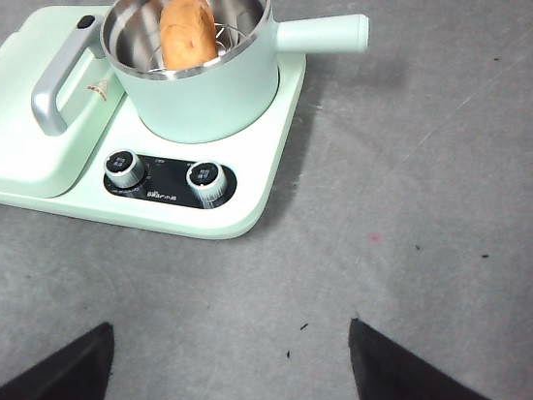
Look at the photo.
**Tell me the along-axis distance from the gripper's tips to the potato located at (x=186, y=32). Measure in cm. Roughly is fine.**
About 32 centimeters.

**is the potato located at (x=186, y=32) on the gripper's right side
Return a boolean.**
False

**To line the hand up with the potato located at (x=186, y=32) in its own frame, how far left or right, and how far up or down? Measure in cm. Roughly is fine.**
4 centimeters to the left, 10 centimeters up.

